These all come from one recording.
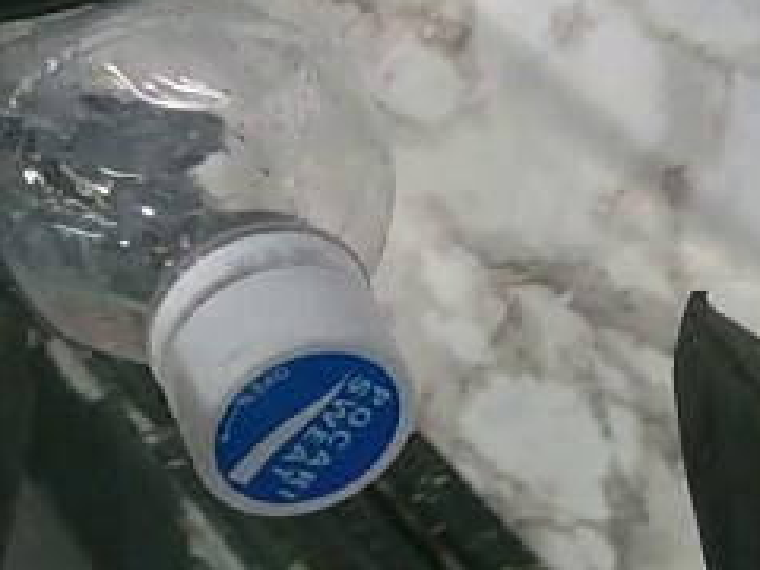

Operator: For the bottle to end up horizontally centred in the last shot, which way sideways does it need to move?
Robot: right
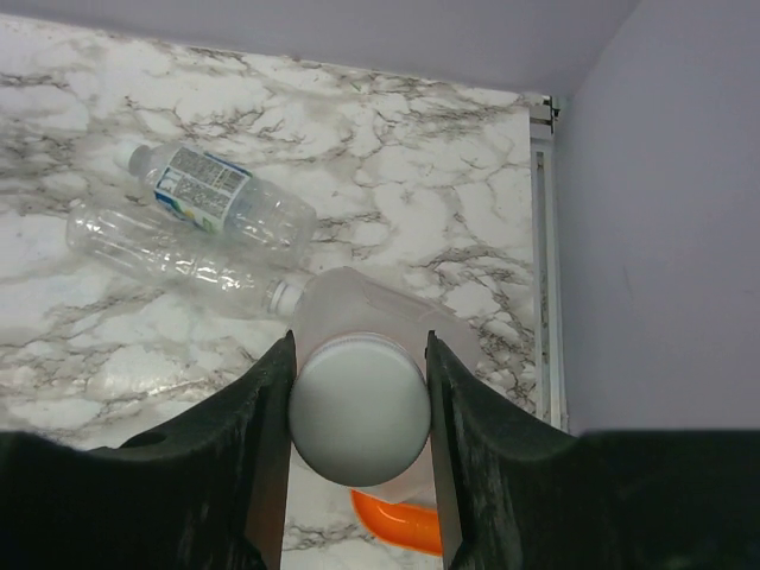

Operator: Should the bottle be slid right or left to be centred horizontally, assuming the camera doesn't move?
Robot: right
